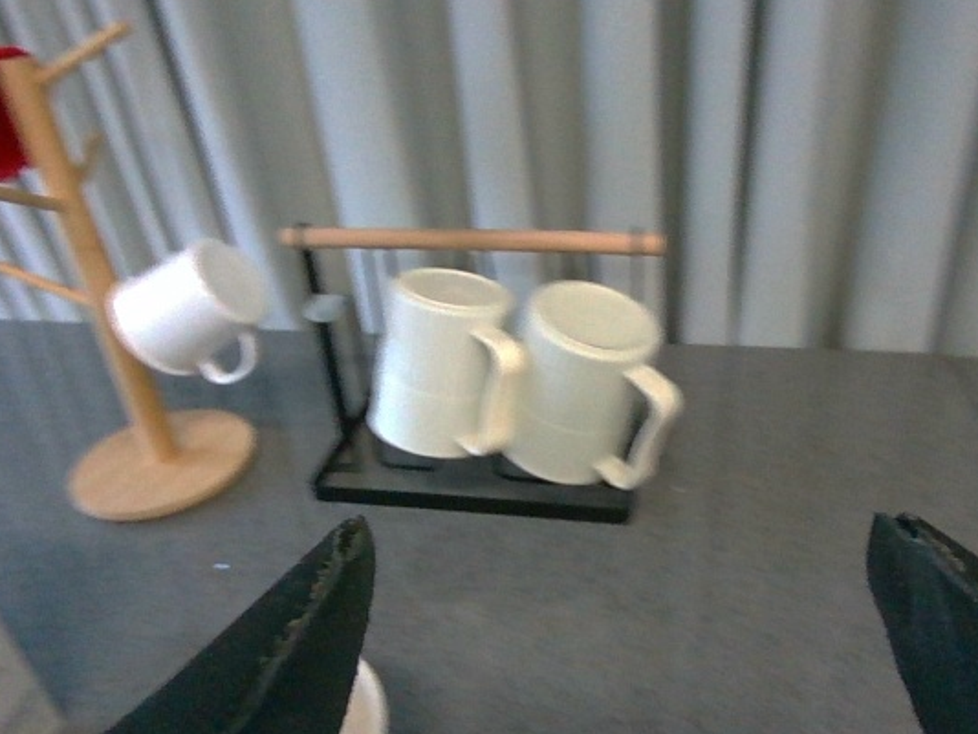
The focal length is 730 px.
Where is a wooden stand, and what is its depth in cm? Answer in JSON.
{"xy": [167, 462], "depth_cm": 55.0}
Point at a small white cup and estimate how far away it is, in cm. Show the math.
Position in the image: (449, 370)
Endpoints: (435, 456), (467, 274)
Apparent size = √((467 - 435)² + (456 - 274)²) = 185 px
Real size ≈ 11.5 cm
Distance from the camera = focal length · real size / apparent size = 730 · 11.5 / 185 = 45.4 cm
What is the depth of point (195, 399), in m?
0.649
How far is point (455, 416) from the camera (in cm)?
43.5
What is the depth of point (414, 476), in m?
0.531
